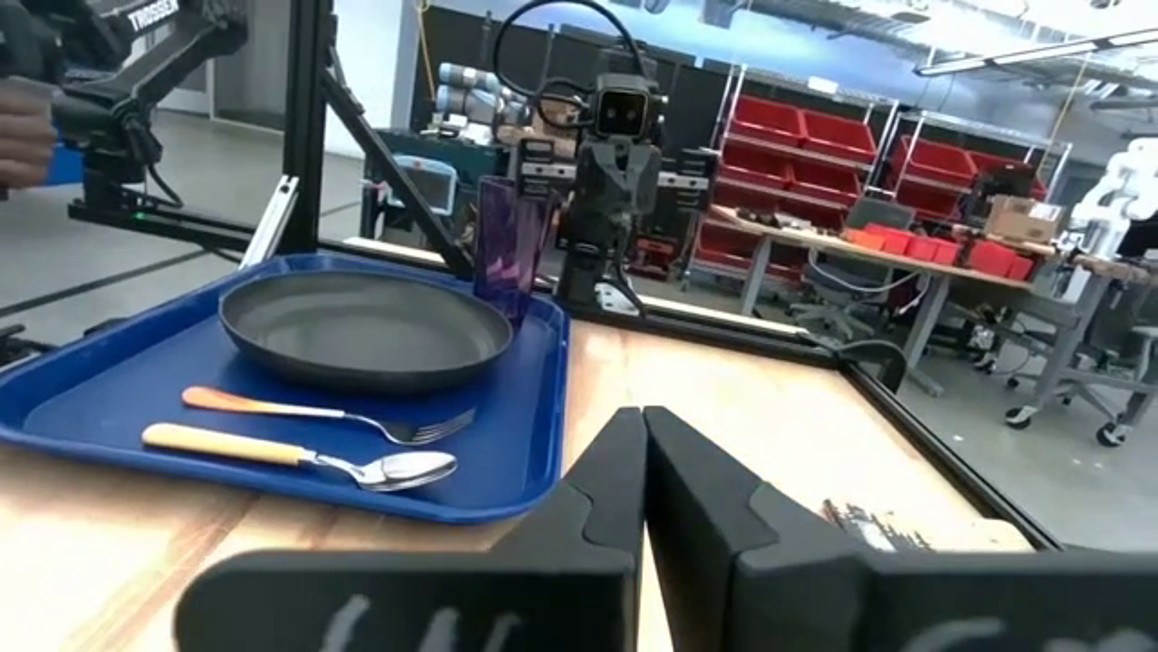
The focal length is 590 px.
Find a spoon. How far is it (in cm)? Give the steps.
Location: (400, 471)
Opposite edges: (149, 444), (446, 476)
Span in the image = √((446 - 149)² + (476 - 444)²) = 299 px
Real span ≈ 17.7 cm
Depth = focal length × real span / span in the image = 590 × 17.7 / 299 = 34.9 cm
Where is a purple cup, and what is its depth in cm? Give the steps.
Location: (512, 227)
Opposite edges: (474, 242), (537, 259)
Span in the image = √((537 - 474)² + (259 - 242)²) = 65 px
Real span ≈ 7.1 cm
Depth = focal length × real span / span in the image = 590 × 7.1 / 65 = 64.4 cm
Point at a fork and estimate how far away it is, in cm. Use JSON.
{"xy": [203, 397], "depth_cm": 39.9}
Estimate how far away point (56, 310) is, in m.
2.20
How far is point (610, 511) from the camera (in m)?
0.07
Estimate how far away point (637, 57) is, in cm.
55.5
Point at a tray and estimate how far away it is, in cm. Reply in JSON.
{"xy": [94, 390], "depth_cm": 38.8}
